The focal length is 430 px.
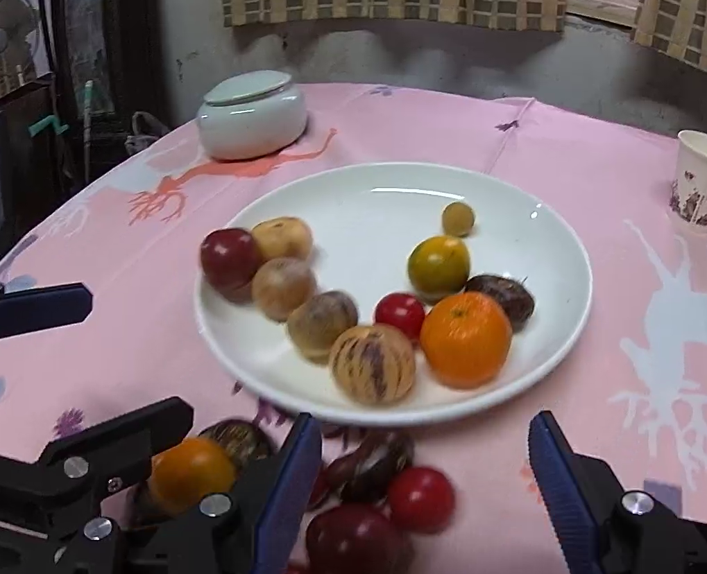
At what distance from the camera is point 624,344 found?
8.97 inches

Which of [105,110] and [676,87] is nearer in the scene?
[676,87]

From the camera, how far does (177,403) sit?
0.405 ft

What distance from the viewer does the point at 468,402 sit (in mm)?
176

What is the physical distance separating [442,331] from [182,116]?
5.215 feet

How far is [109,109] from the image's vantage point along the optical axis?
127.7 centimetres

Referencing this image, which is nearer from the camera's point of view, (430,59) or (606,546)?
(606,546)

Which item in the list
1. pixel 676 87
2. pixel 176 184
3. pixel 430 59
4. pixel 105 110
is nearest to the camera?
pixel 176 184

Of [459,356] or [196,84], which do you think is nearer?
[459,356]

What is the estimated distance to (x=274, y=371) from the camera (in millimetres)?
235

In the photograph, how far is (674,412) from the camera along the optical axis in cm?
18.5

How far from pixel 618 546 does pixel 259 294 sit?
0.761 ft

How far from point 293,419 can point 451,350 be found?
93 millimetres

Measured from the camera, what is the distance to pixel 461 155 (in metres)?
0.422

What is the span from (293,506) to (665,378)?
23.1 centimetres

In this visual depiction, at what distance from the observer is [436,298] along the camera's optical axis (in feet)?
0.851

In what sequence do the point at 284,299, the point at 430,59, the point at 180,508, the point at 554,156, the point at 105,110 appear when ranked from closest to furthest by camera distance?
the point at 180,508, the point at 284,299, the point at 554,156, the point at 430,59, the point at 105,110

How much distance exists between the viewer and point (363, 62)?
105.2cm

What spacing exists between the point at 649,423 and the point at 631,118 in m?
0.936

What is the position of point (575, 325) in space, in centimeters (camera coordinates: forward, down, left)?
(20.5, 2.0, -11.8)

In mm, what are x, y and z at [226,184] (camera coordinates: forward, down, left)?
(437, -110, 139)

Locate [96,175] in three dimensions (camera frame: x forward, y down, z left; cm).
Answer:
(141.5, -43.8, 102.4)

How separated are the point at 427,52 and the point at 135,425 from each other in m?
1.090
